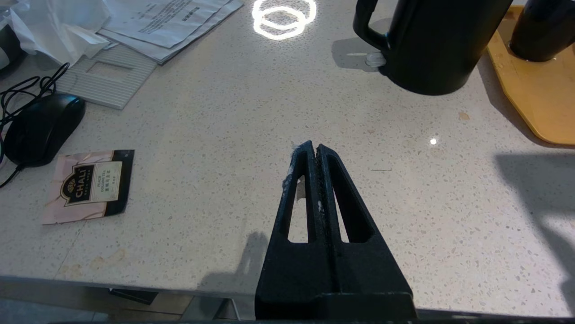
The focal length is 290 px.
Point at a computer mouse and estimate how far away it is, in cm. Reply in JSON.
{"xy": [42, 126], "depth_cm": 36.7}
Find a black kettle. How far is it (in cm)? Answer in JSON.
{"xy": [432, 45], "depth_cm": 35.4}
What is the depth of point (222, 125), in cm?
38.9
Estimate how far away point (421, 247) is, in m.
0.30
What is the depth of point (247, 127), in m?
0.39
